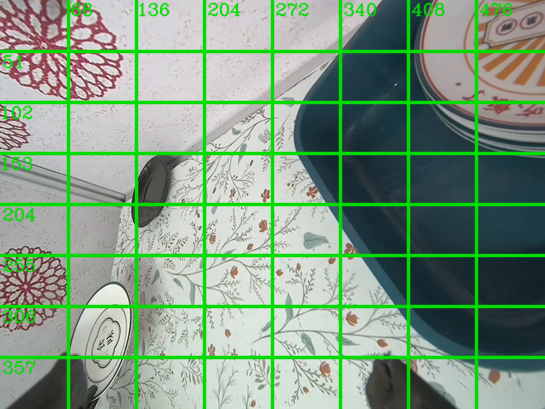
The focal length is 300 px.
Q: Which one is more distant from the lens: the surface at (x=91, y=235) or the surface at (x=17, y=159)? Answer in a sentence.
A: The surface at (x=91, y=235) is further away.
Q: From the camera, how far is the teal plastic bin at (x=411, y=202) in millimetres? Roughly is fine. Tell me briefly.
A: Roughly 283 mm.
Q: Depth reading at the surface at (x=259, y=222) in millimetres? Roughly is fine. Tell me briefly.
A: Estimated at 403 mm.
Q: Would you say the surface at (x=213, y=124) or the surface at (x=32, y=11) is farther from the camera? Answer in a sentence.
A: That would be the surface at (x=213, y=124).
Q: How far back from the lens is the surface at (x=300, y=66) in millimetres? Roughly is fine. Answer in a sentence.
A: The depth is 454 mm.
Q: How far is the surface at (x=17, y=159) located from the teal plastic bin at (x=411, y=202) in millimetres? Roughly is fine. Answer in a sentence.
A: It comes to 786 mm.
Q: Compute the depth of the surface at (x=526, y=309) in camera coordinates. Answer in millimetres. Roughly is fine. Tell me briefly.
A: Somewhere near 220 mm.
